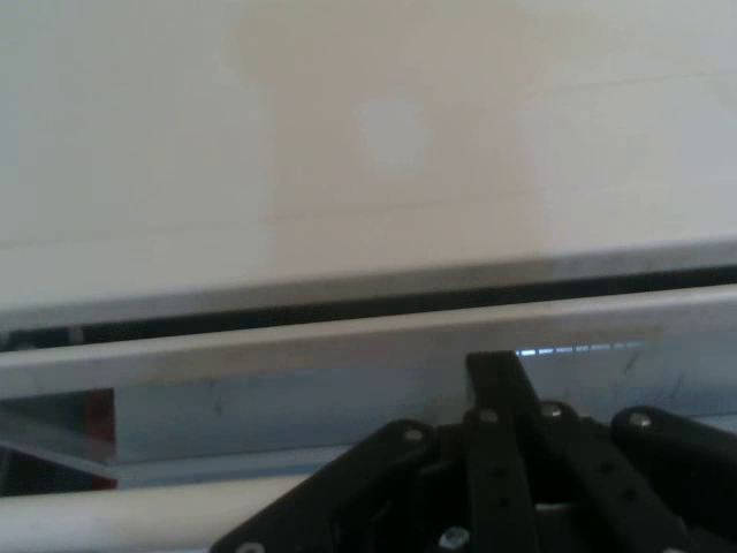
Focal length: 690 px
**Question:** Work out how far the spot at pixel (416, 461) is from the camera's viewpoint. Tell me briefly.
**Answer:** Somewhere near 12.5 centimeters.

